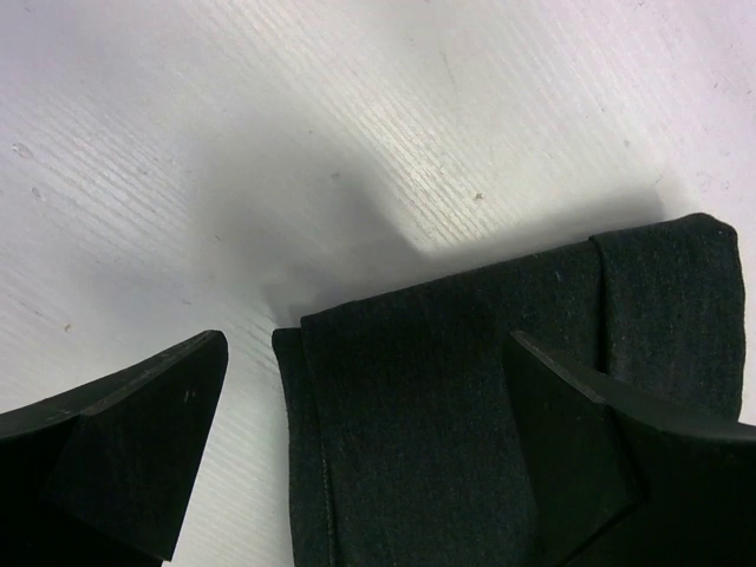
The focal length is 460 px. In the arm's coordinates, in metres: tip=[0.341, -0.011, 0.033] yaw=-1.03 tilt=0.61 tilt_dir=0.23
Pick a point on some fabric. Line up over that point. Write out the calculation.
Fabric: pixel (410, 477)
Where the gripper would land: (353, 316)
Offset right in the picture: about 0.020 m
Offset up in the picture: about -0.066 m
Picture right, in the arm's axes = (cos(yaw), sin(yaw)) = (cos(-1.03), sin(-1.03)) = (0.515, -0.857)
Picture up, in the arm's axes = (-sin(yaw), cos(yaw)) = (0.857, 0.515)
Move = offset right * picture right + offset up * picture up = 0.020 * (0.515, -0.857) + (-0.066) * (0.857, 0.515) = (-0.046, -0.051) m
Target = tip + move = (0.341, -0.011) + (-0.046, -0.051) = (0.295, -0.062) m
Distance to move = sqrt((-0.046)^2 + (-0.051)^2) = 0.069 m
Already lined up (within 0.02 m)? 0.069 >= 0.02, so no
